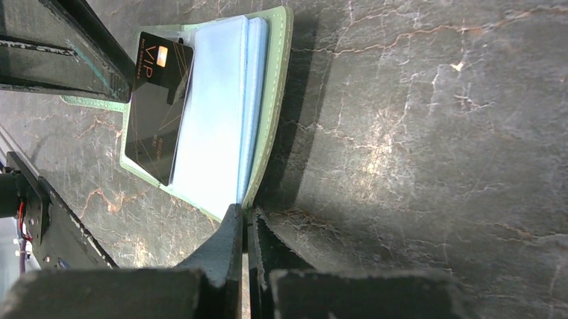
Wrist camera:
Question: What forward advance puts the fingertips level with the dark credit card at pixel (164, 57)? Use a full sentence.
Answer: Along where the gripper points, the separation between its tips and the dark credit card at pixel (164, 57) is 8.2 cm.

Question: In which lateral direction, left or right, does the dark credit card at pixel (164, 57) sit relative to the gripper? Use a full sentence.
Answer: To reach the dark credit card at pixel (164, 57), the hand has to go left.

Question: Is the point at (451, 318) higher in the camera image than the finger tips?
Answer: No.

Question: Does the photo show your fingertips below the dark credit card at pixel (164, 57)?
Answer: Yes.

